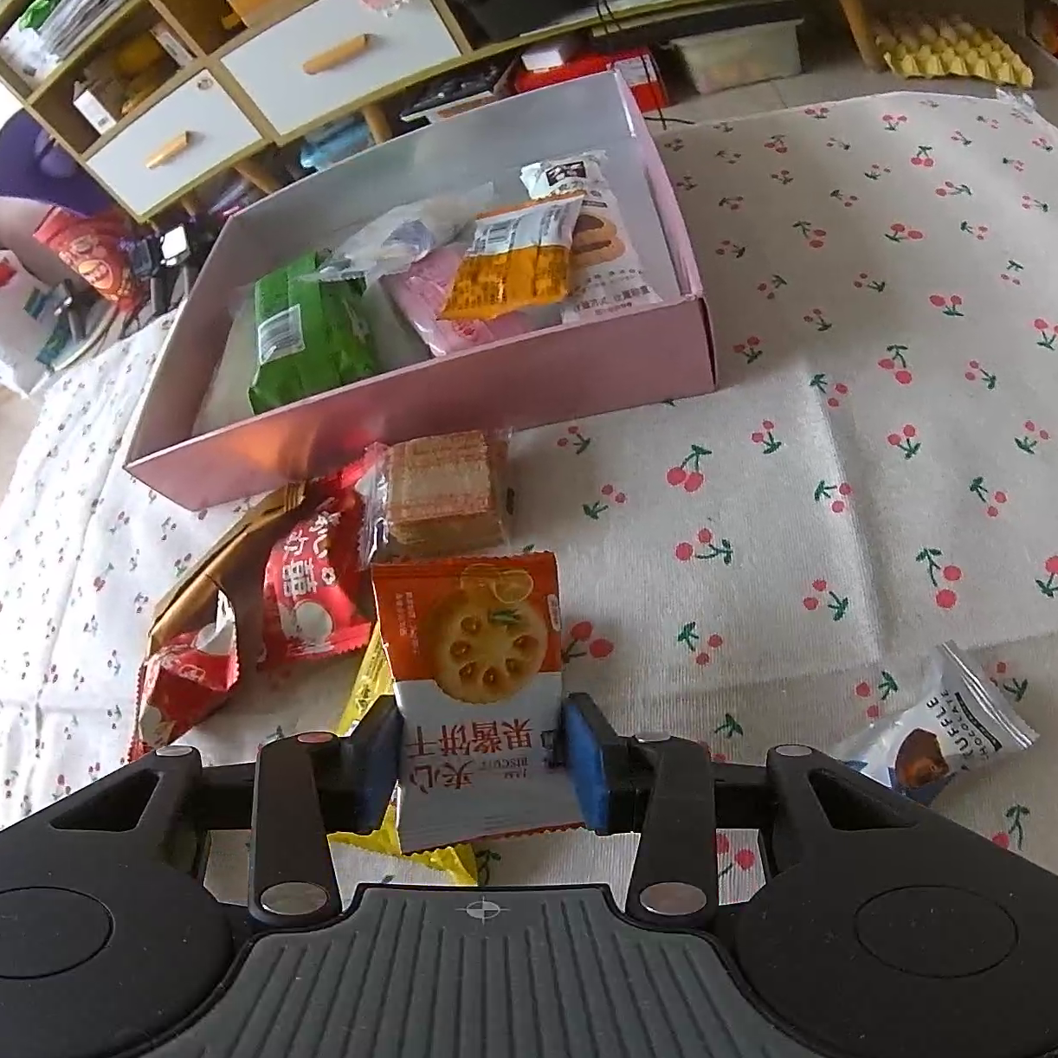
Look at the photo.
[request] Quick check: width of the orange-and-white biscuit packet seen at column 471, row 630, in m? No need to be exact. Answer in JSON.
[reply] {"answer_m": 0.03}
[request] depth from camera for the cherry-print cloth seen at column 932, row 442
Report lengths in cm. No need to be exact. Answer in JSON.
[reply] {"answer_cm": 17}
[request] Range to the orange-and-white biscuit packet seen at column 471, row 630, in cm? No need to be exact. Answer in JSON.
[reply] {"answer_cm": 13}
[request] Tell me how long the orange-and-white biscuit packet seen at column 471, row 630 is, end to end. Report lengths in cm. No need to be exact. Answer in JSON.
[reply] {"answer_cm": 6}
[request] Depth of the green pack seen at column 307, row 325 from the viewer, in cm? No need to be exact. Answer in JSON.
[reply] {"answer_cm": 24}
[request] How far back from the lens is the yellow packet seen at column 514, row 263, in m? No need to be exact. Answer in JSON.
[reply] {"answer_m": 0.22}
